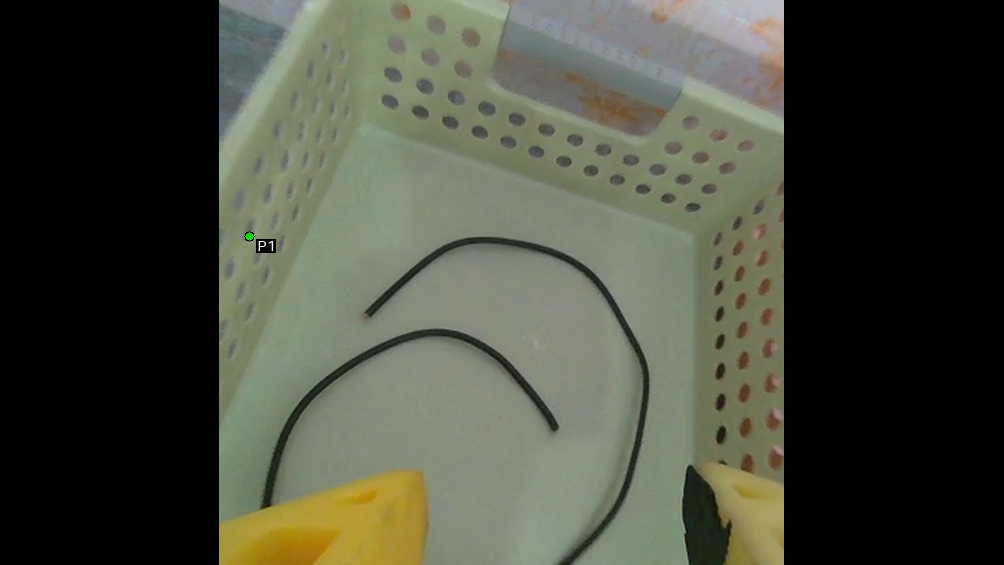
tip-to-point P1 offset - 9.9 cm to the left, then 1.2 cm up, then 9.5 cm forward.
